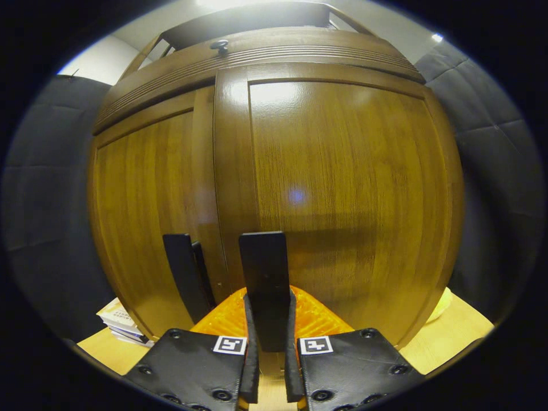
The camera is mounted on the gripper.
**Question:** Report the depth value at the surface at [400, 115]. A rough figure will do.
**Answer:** 124 mm

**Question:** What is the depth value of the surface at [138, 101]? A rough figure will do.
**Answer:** 157 mm

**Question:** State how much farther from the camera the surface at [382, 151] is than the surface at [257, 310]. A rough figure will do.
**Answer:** 27 mm

